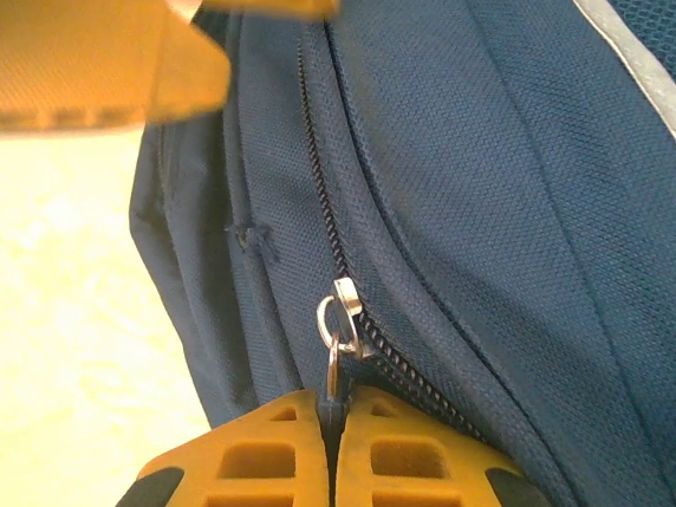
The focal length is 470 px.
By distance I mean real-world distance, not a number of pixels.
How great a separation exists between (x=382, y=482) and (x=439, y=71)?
80 millimetres

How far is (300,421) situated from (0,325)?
25.8 cm

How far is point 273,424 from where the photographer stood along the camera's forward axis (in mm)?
76

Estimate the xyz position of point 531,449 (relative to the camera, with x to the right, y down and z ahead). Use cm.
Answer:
(2.8, 2.9, 6.8)

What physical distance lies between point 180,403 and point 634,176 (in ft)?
0.624

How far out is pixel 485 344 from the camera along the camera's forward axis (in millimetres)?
78

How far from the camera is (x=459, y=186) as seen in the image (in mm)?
91

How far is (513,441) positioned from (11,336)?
278mm

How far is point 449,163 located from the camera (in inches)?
3.66

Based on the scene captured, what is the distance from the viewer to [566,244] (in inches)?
3.45

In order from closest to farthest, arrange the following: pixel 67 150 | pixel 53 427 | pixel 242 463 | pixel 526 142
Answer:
1. pixel 242 463
2. pixel 526 142
3. pixel 53 427
4. pixel 67 150

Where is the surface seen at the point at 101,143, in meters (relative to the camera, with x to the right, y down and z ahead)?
(-0.139, -0.065, 0.269)

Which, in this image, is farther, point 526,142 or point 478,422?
point 526,142

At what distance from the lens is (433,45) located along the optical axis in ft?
0.332

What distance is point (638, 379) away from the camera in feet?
0.270

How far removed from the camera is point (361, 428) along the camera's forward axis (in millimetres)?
75

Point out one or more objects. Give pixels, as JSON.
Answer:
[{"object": "metal zip slider", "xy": [346, 311]}]

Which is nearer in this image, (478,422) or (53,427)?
(478,422)
